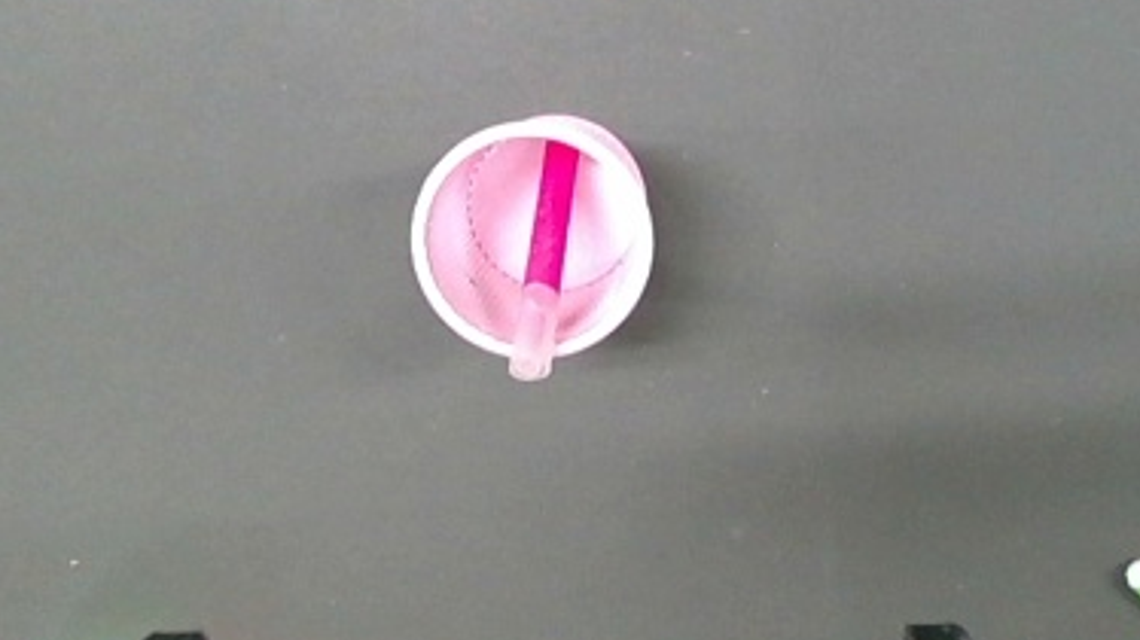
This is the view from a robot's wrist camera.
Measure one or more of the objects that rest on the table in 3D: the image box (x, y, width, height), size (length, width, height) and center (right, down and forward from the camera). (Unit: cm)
pink cup: [411, 116, 241, 241], [8.8, 8.7, 9.2], [-1.0, -3.8, 49.2] cm

